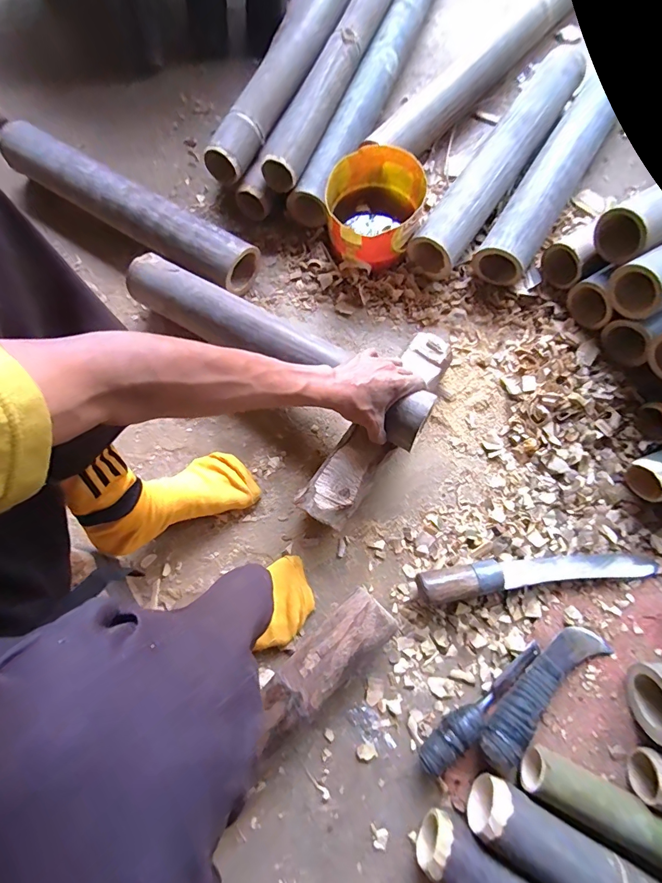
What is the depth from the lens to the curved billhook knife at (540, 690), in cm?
49.8
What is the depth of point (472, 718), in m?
0.478
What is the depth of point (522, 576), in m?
0.517
